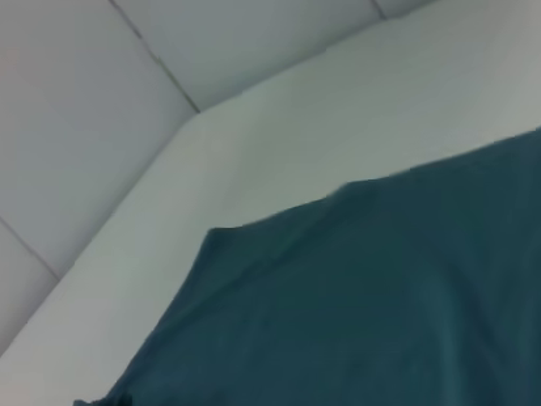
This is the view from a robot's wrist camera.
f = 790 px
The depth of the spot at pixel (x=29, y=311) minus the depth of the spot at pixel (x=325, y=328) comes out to 501 mm.
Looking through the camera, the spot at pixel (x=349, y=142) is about 810 mm away.
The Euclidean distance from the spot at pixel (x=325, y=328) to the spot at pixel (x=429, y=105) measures 289 mm.
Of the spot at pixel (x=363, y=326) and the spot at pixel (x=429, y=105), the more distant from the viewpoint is the spot at pixel (x=429, y=105).
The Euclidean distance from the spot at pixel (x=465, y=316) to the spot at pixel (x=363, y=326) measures 79 mm.
